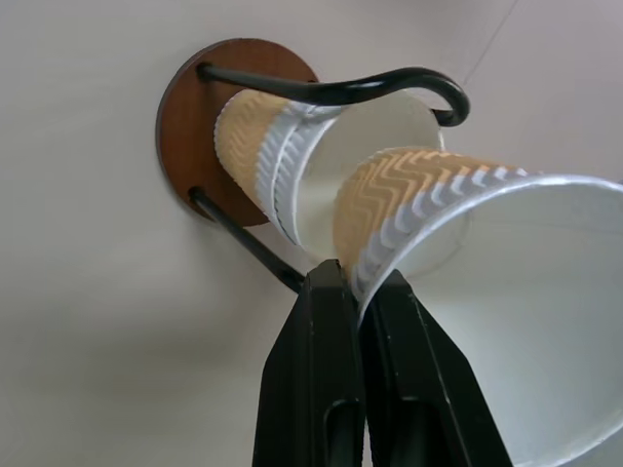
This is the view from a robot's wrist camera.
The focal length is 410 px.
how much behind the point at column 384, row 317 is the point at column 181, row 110 around 5.1 in
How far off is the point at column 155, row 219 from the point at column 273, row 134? around 4.0 in
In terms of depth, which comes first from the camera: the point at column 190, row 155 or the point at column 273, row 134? the point at column 273, row 134
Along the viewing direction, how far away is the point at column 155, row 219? around 8.6 in
